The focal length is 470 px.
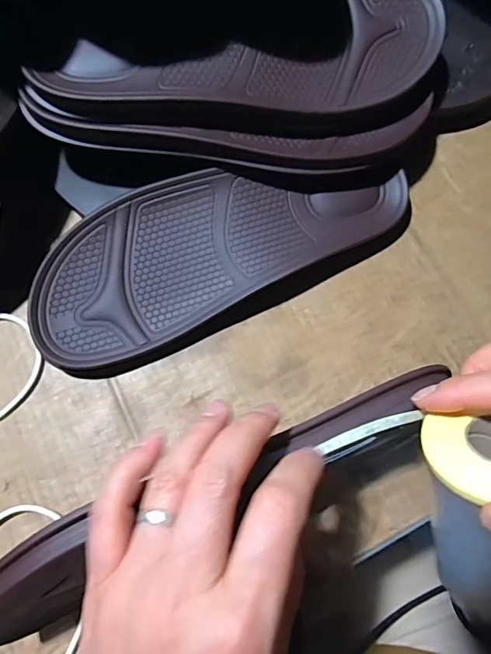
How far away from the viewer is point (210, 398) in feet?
1.010

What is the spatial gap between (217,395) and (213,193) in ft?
0.443

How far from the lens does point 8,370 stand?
1.033 ft

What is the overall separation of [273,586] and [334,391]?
0.171 meters

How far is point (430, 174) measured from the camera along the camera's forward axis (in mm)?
363

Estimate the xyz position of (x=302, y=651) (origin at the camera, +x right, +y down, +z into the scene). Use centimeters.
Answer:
(5.1, 29.1, 42.2)

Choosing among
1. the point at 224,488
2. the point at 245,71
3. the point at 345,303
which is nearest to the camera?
the point at 224,488

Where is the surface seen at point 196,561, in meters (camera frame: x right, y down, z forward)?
(-0.016, 0.078, 0.156)

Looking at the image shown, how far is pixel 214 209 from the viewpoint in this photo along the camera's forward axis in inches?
12.41

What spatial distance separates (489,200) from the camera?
354 mm

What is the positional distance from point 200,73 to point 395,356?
0.219m

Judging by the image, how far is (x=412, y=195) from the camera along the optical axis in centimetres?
35.7

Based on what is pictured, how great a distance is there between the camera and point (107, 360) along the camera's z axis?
0.304 metres

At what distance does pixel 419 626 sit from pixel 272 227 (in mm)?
342

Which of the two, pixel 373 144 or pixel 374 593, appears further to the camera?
pixel 374 593

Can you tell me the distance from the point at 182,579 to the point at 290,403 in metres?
0.166

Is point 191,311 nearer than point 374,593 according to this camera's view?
Yes

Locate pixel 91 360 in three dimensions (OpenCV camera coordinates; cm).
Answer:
(-9.9, 2.2, 30.2)

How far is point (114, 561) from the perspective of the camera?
0.566 ft

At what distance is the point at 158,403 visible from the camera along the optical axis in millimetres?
306

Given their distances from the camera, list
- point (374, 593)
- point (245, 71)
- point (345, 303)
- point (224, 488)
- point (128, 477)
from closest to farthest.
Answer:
1. point (224, 488)
2. point (128, 477)
3. point (245, 71)
4. point (345, 303)
5. point (374, 593)

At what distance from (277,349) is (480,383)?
0.142m
